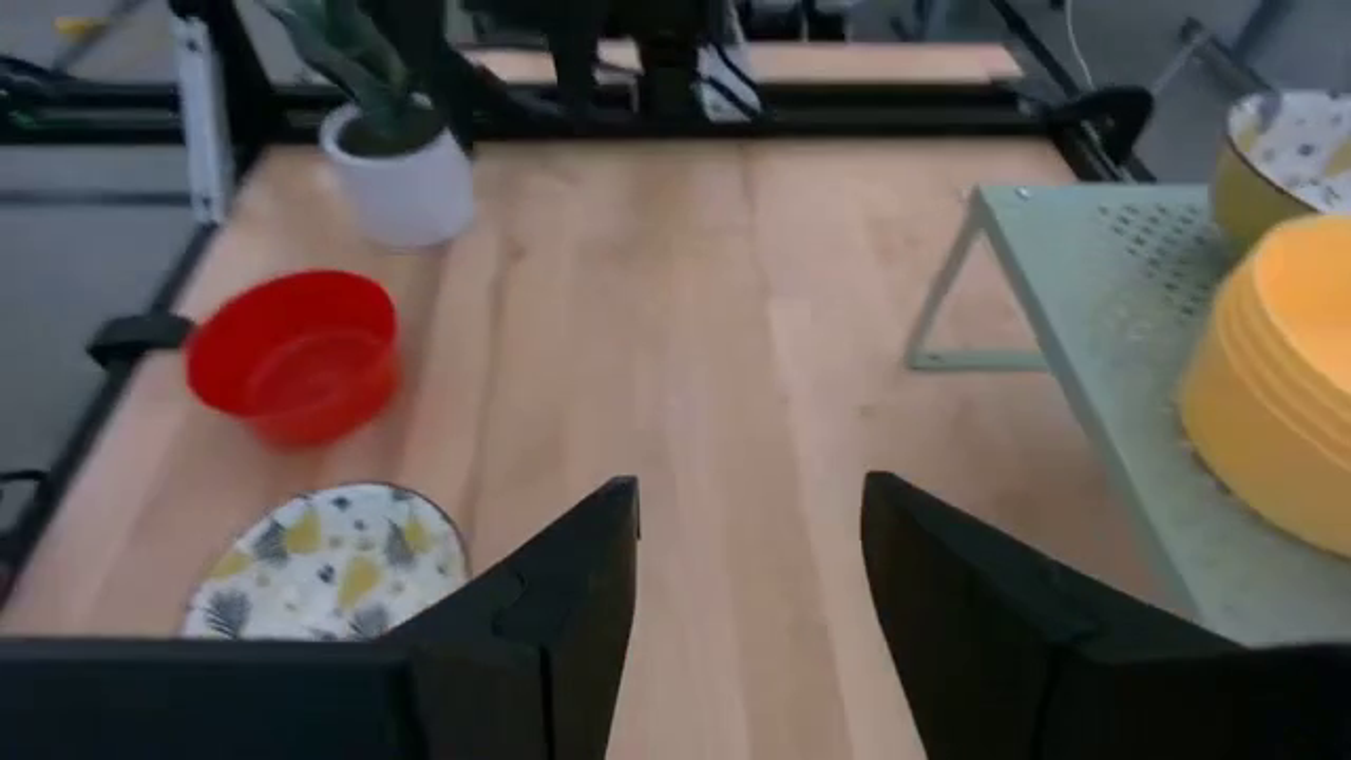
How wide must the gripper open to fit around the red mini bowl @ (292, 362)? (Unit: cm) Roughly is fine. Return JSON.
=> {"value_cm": 12}
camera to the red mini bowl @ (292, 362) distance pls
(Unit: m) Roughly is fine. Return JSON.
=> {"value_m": 0.45}
